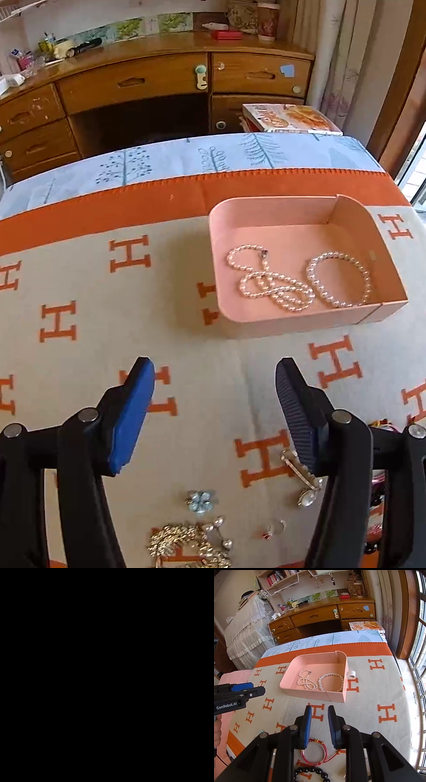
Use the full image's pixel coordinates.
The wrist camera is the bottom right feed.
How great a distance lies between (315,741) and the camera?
18.1 centimetres

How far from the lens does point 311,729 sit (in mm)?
207

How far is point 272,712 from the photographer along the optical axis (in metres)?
0.266

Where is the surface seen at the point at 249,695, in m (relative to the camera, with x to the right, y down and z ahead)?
(-0.121, 0.031, 0.138)

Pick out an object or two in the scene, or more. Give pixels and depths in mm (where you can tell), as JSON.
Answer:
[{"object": "pink tray", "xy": [289, 690], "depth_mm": 246}, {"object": "pearl necklace", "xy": [306, 679]}, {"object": "wooden desk", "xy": [327, 614], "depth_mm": 799}, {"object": "pearl bracelet", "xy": [330, 682]}, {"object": "red string bracelet", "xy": [315, 754]}, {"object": "black bead bracelet", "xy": [311, 773]}]

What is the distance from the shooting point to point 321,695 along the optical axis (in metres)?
0.224

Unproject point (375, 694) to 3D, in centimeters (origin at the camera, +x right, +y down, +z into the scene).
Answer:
(13.5, 4.2, 21.2)

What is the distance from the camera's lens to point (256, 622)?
0.984m

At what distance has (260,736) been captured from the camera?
57 mm

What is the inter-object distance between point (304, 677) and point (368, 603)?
82.5 cm

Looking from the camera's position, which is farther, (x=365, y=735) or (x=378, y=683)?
(x=378, y=683)

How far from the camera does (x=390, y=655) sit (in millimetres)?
265

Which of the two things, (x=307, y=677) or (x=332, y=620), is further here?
(x=332, y=620)

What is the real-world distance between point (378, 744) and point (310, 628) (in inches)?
50.84

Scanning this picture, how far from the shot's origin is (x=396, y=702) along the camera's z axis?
0.179 m

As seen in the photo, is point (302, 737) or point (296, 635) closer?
point (302, 737)

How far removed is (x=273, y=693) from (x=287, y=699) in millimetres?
72

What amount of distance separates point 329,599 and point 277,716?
1.202 m
